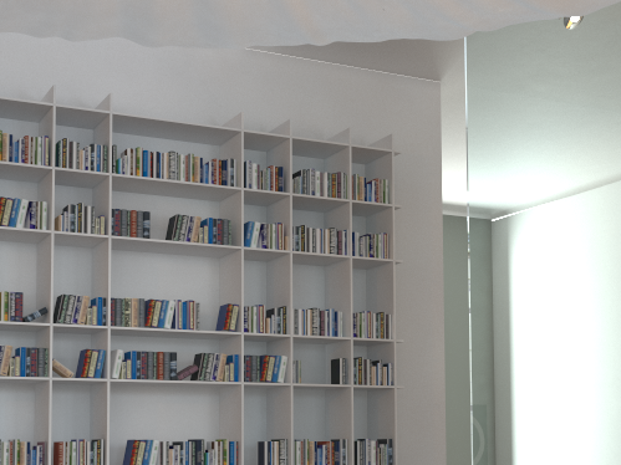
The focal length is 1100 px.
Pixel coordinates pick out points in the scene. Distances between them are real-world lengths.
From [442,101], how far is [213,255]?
1.56 meters

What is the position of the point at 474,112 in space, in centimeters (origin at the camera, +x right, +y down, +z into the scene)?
(33, -24, 227)

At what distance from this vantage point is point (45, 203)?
3.92 meters

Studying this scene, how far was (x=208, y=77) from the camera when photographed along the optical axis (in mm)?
4526

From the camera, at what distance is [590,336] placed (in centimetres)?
188

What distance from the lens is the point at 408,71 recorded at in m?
4.90

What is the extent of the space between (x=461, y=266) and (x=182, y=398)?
377 cm

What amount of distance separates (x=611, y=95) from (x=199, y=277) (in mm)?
2658

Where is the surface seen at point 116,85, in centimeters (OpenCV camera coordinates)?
(-75, -56, 434)

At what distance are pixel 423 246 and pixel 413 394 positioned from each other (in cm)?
65

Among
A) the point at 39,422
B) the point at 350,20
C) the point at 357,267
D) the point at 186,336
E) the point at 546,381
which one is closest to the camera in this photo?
the point at 350,20

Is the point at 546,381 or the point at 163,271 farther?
the point at 163,271

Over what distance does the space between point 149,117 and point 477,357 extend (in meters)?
2.27

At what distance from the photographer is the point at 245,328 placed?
4.17 metres

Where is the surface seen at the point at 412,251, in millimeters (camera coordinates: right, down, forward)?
(445, 86, 4815)

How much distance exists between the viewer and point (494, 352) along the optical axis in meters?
2.12

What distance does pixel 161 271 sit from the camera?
4282mm

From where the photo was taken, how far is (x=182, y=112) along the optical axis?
4.45 m

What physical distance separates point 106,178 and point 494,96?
2154mm

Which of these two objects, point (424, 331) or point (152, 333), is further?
point (424, 331)

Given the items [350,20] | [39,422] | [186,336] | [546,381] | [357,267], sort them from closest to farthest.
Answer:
[350,20]
[546,381]
[39,422]
[186,336]
[357,267]

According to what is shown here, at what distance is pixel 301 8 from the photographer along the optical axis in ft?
2.59

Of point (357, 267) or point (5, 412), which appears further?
point (357, 267)
